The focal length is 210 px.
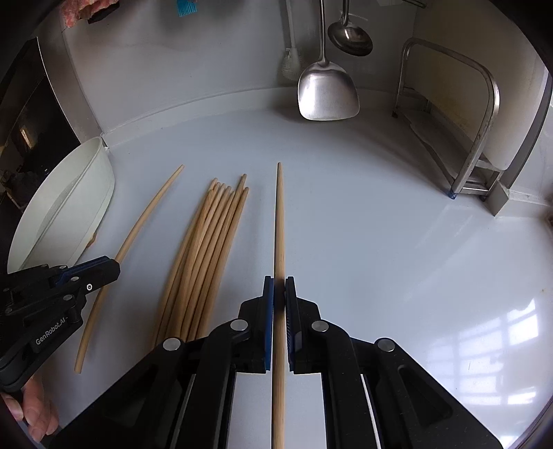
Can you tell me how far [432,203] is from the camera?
7.59 inches

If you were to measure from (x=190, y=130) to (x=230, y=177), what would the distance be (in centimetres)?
18.2

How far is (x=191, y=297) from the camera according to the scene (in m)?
0.156

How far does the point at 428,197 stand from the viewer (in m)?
0.198

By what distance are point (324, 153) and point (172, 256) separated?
21.1cm

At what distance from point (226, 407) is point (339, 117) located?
344mm

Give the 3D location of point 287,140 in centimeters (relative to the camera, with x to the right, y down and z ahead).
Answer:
(1.3, -13.1, 27.2)

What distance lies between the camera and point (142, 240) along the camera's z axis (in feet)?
0.663

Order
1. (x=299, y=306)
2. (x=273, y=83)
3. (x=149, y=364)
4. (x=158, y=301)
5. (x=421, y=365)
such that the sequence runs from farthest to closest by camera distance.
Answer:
1. (x=273, y=83)
2. (x=158, y=301)
3. (x=421, y=365)
4. (x=299, y=306)
5. (x=149, y=364)

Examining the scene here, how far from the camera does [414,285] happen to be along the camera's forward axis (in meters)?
0.149

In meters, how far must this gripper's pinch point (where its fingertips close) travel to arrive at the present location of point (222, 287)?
0.059

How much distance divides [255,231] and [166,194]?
13.6 centimetres

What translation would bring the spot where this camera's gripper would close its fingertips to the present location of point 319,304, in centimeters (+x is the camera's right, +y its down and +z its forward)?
(3.0, 1.5, 2.3)

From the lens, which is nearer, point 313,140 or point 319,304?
point 319,304

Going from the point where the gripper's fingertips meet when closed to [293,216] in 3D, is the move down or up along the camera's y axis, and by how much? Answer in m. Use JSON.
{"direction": "up", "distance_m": 0.054}

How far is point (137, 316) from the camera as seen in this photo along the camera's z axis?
15.4 cm

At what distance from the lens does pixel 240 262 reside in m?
0.177

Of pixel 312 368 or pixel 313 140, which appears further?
pixel 313 140

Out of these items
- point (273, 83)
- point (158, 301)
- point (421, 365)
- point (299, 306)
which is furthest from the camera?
point (273, 83)

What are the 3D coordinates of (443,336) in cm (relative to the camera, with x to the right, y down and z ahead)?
(13.6, 8.3, 12.0)

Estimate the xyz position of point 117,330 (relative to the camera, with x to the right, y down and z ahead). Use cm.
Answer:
(-15.4, 9.1, 14.6)

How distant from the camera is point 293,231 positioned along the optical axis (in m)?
0.190

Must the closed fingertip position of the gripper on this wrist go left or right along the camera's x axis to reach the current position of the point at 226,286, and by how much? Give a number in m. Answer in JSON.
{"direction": "left", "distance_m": 0.043}

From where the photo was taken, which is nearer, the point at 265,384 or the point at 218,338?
the point at 218,338

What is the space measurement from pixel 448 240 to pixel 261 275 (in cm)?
19.0

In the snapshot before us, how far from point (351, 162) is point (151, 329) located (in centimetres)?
27.6

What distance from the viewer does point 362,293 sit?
15.2cm
